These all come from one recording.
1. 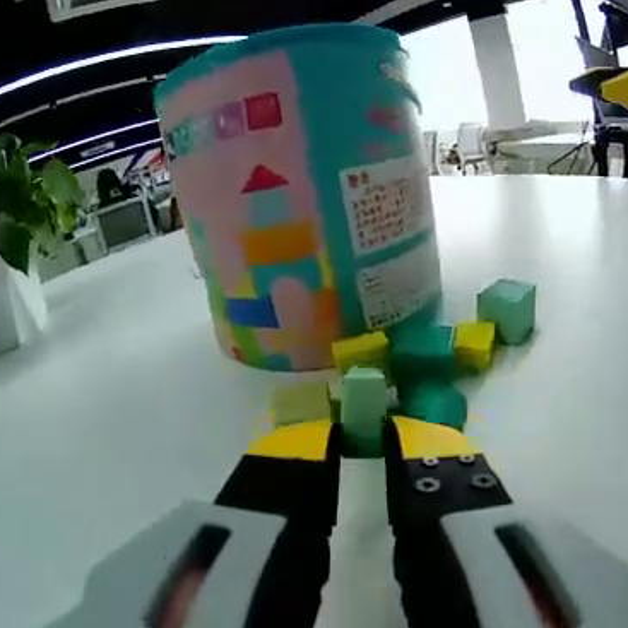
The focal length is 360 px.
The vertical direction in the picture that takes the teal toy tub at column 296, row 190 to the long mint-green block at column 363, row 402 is down.
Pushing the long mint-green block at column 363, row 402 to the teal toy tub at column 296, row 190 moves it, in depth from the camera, farther
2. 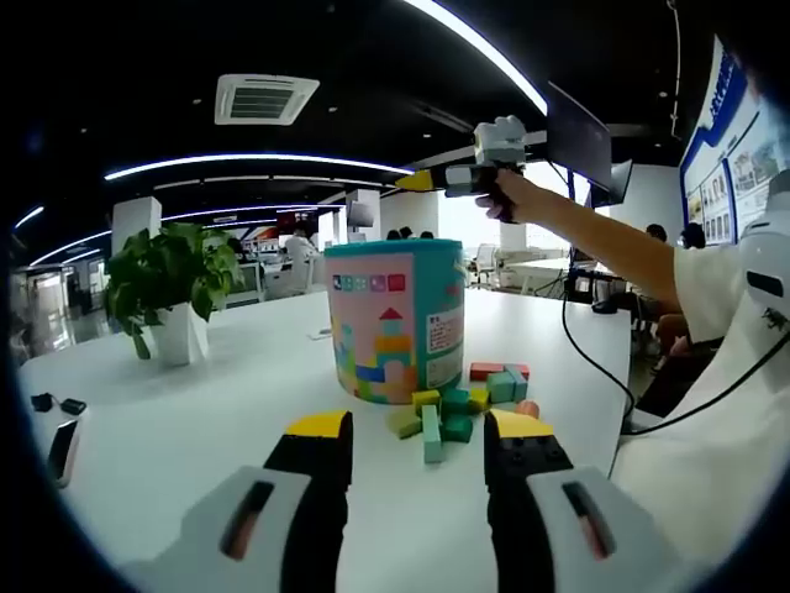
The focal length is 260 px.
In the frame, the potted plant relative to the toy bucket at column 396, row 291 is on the left.
